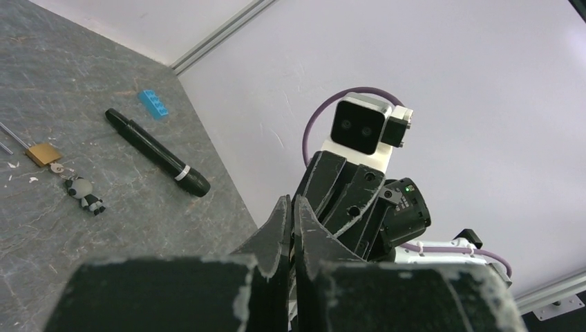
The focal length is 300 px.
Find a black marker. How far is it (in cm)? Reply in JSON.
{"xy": [194, 183], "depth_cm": 60.3}
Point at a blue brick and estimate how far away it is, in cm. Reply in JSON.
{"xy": [147, 96], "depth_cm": 65.0}
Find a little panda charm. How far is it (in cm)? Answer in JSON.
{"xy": [78, 186], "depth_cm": 39.2}
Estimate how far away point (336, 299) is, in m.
0.031
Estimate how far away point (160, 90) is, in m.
0.752
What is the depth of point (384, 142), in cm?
24.9
